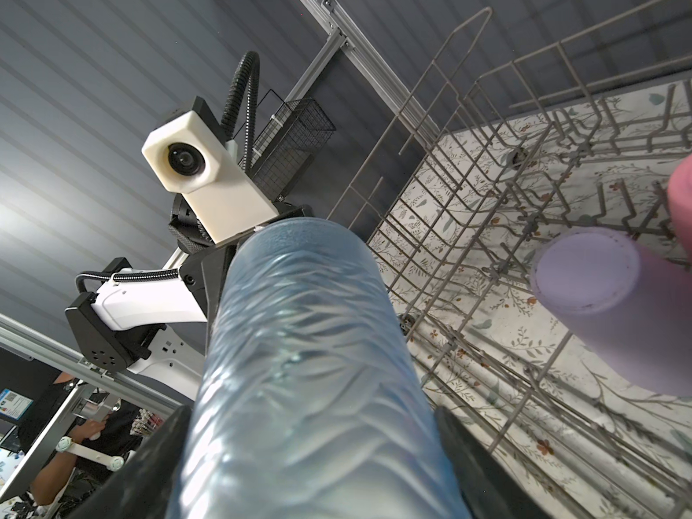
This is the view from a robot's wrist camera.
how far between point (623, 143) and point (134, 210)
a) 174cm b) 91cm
b) 91cm
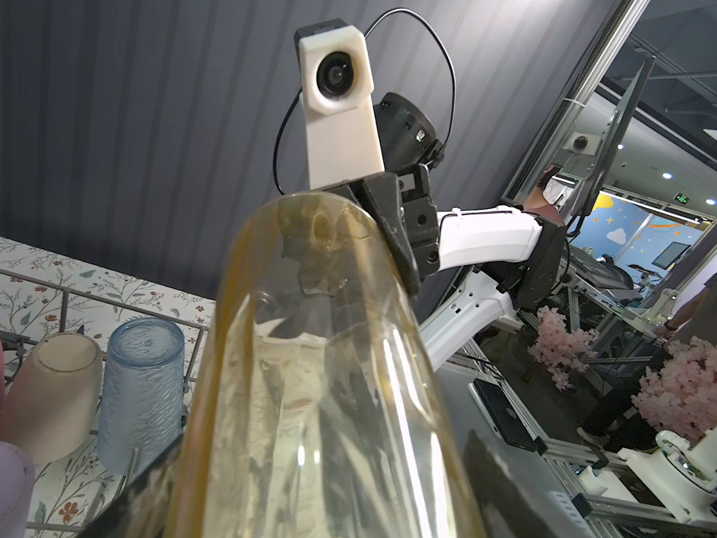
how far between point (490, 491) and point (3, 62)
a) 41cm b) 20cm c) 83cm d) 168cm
c) 83cm
